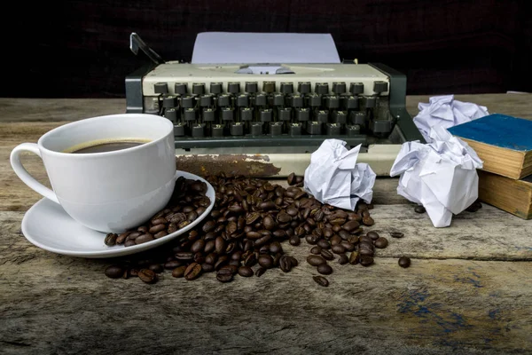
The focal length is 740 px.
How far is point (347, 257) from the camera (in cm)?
58.9
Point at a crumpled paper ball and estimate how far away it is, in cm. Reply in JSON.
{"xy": [438, 175], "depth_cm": 63.7}
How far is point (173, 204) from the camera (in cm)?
61.5
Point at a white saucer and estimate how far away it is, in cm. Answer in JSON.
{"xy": [84, 239], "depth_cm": 58.7}
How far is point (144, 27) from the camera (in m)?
1.138
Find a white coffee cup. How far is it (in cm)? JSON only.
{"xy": [106, 172], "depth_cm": 55.2}
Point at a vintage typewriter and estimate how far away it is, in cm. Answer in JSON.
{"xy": [274, 111], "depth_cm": 82.6}
